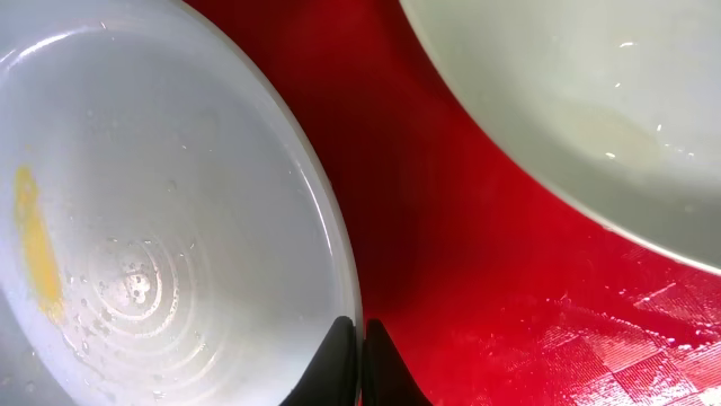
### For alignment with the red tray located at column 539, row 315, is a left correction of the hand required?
No.

